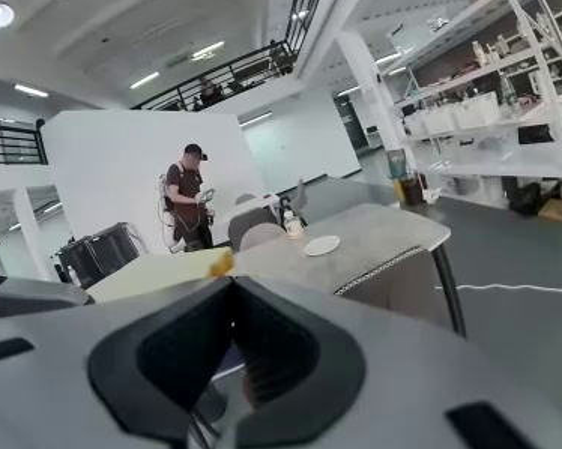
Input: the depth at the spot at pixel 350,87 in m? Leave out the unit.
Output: 5.83
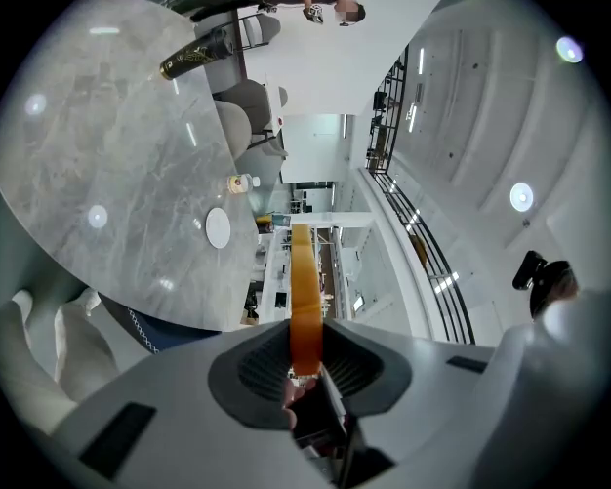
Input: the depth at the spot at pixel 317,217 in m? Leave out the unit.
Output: 2.84
